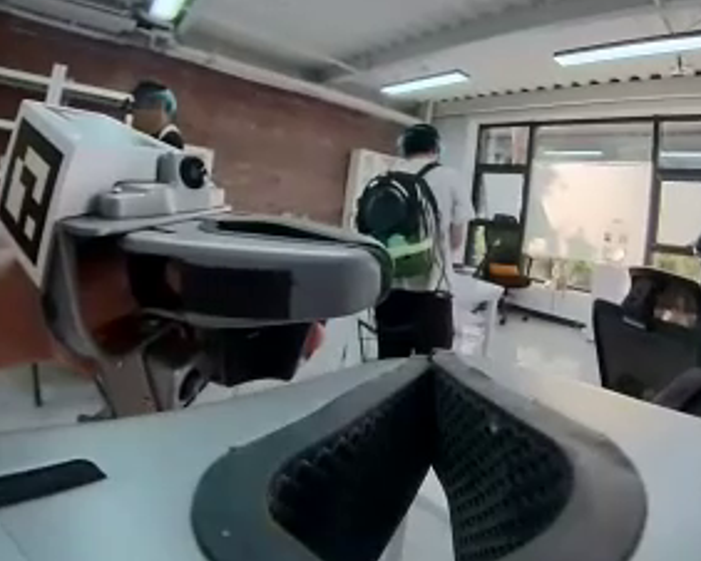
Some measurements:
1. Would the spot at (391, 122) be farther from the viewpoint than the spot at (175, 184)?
Yes.
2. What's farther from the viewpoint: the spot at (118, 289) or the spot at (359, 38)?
The spot at (359, 38), it's more distant.
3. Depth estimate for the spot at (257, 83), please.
About 4.33 m.
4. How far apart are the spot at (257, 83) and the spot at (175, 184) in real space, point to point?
Somewhere around 4.93 m.
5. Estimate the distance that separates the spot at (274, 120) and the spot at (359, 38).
Just about 1.65 m.
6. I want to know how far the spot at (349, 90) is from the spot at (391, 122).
~0.94 m
